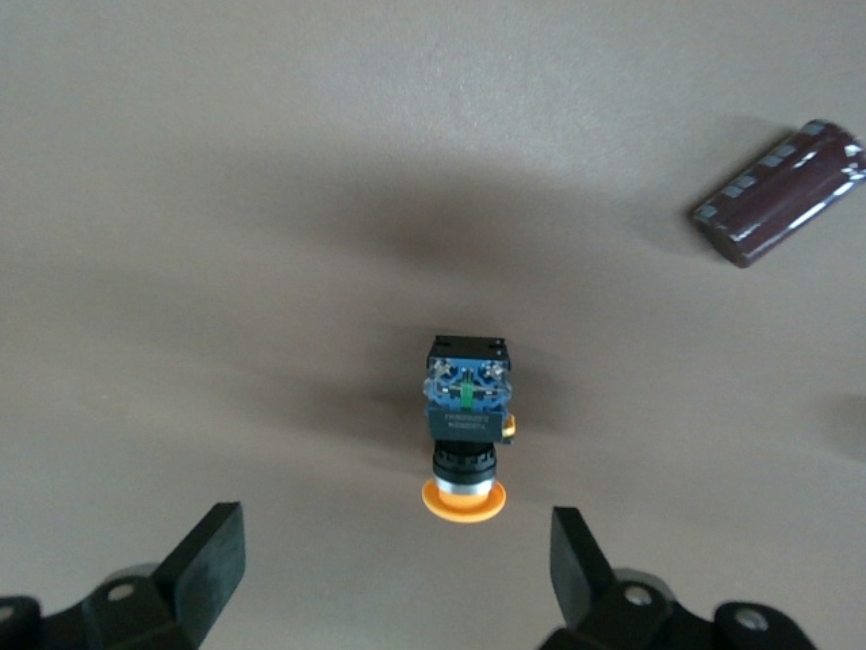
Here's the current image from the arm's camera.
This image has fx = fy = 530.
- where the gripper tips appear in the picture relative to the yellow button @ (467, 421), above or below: below
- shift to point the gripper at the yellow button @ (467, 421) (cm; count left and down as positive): [-2.4, -1.3]
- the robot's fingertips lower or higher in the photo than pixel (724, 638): higher
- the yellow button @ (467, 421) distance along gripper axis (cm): 6.0
